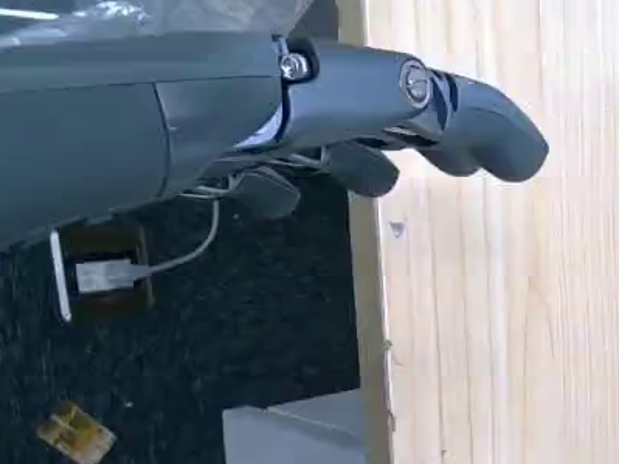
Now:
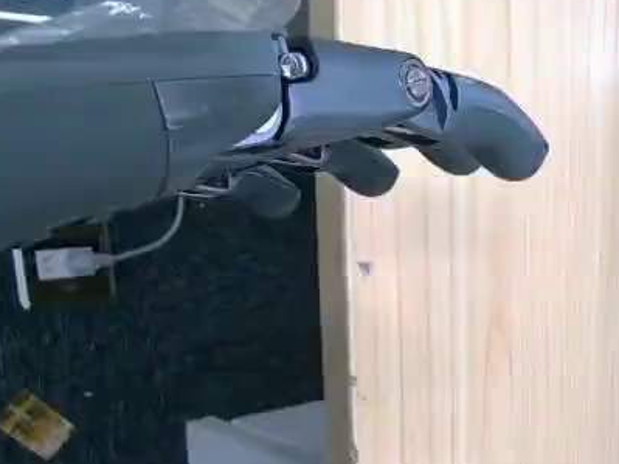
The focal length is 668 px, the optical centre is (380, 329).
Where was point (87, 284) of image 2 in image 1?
[125, 296]
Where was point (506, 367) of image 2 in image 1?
[546, 339]
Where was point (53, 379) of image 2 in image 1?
[95, 390]
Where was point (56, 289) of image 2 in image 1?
[96, 301]
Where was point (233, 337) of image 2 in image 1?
[269, 346]
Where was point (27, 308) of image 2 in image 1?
[68, 320]
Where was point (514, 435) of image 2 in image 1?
[556, 410]
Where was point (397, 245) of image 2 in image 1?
[431, 211]
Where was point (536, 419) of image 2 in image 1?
[578, 395]
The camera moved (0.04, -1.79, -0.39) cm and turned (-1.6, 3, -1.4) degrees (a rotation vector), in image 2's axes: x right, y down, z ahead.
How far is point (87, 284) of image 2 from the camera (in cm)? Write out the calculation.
Same point in image 1: (125, 296)
Lens distortion: small
Corrected for the turn = (125, 296) rotated by (1.6, -3, 1.4) degrees = (85, 270)
Disparity in y = 270 - 284 = -14 px
Pixels from centre = 270 - 329 = -59 px
Depth = (focal length * move down - pixels from centre * move ahead) / disparity = (668 * (-1.79) - (-59) * (-0.39)) / (-14) = (-1195.72 - 23.01) / (-14) = -1218.73 / (-14) = 87.1 cm
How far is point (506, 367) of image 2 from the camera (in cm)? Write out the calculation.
Same point in image 1: (546, 339)
Lens distortion: small
Corrected for the turn = (546, 339) rotated by (1.6, -3, 1.4) degrees = (509, 324)
Disparity in y = 324 - 367 = -43 px
Pixels from centre = 324 - 329 = -5 px
Depth = (focal length * move down - pixels from centre * move ahead) / disparity = (668 * (-1.79) - (-5) * (-0.39)) / (-43) = (-1195.72 - 1.95) / (-43) = -1197.67 / (-43) = 27.9 cm
